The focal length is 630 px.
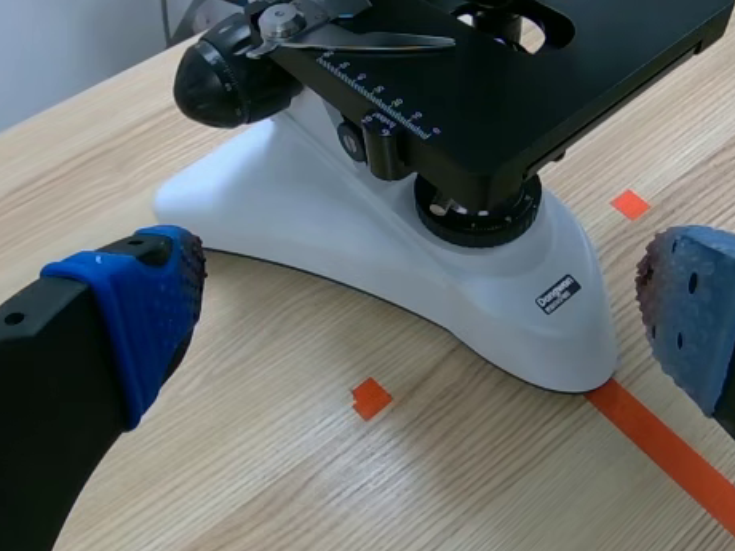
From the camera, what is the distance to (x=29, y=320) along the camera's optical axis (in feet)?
0.27

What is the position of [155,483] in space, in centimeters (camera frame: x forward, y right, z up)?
(33.8, -11.3, -11.1)

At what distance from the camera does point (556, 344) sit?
0.31m

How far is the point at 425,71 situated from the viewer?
22.1cm

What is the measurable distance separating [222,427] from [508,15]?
0.26 metres

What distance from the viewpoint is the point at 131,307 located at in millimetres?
99

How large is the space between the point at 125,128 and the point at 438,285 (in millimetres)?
325

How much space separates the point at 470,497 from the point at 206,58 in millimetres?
255

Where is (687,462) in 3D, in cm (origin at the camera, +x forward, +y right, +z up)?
(31.3, 16.0, -9.4)

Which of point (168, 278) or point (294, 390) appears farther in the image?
point (294, 390)

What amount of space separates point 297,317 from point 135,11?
1227 millimetres

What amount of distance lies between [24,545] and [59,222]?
1.392 ft

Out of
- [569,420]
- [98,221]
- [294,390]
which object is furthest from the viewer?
[98,221]

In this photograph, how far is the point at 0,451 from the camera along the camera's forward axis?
75mm

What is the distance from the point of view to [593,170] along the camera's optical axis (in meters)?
0.43

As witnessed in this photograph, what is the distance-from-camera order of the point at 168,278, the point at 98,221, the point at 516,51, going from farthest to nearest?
1. the point at 98,221
2. the point at 516,51
3. the point at 168,278

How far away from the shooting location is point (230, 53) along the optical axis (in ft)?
1.00

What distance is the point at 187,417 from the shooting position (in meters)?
0.36

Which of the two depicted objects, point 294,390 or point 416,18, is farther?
point 294,390

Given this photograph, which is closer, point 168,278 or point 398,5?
point 168,278

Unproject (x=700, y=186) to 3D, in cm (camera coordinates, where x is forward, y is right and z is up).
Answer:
(41.4, 22.2, 6.0)

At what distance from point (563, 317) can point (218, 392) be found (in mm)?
196

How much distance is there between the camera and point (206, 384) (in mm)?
368
